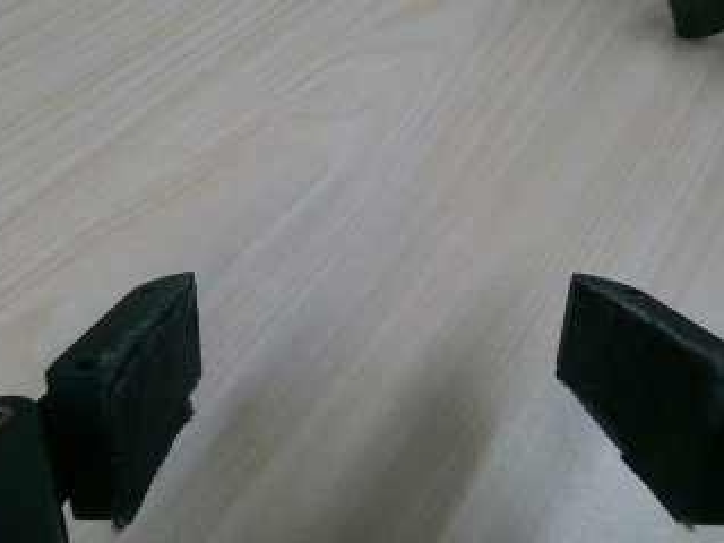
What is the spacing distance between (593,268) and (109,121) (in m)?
0.16

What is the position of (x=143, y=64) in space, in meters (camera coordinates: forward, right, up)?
(0.167, -0.076, 0.072)

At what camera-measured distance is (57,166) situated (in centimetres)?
14.5

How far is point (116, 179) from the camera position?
0.14 m

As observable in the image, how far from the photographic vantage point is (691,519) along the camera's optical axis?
0.227 ft

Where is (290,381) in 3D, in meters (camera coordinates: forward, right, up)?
(0.123, -0.018, -0.028)

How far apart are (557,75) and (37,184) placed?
0.18 m

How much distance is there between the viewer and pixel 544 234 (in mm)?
149

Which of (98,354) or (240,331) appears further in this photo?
(240,331)

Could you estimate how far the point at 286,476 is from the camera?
11.4 centimetres

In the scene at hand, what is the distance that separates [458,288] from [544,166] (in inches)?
2.13

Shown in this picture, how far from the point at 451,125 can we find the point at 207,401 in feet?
0.38

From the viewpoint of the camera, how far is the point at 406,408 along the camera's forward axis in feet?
0.40

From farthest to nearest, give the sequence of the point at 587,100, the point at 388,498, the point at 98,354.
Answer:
the point at 587,100
the point at 388,498
the point at 98,354

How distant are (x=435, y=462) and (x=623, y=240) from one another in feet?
0.29

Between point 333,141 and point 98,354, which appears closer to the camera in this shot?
point 98,354

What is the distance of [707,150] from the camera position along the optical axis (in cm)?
16.8

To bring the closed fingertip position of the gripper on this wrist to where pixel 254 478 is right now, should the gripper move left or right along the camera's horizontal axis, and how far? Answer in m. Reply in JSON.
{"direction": "left", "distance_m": 0.029}

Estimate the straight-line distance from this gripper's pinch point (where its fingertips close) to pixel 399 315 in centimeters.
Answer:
2.1

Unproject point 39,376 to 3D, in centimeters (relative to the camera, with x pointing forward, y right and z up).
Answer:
(11.8, -8.0, -2.6)

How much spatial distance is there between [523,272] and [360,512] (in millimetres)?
78

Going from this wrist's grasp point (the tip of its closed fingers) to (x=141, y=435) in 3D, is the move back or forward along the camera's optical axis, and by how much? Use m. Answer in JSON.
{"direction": "back", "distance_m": 0.045}

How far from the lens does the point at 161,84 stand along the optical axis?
0.536 ft

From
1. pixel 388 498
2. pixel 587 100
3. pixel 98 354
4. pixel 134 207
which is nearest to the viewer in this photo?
pixel 98 354

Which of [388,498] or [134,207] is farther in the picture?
[134,207]

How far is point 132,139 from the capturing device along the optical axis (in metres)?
0.15

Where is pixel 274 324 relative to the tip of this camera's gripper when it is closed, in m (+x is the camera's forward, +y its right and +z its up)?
(0.016, -0.027, -0.007)
